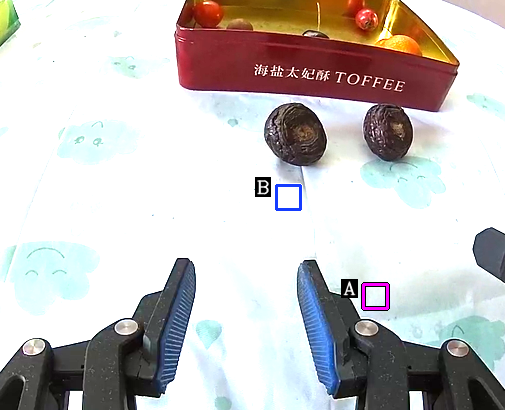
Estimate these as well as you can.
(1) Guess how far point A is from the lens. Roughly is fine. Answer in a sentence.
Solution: Point A sits 15 centimeters from the camera.
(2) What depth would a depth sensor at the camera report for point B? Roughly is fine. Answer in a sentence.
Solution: The depth of point B is 18 centimeters.
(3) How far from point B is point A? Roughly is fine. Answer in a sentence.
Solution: Point A and point B are 7 centimeters apart.
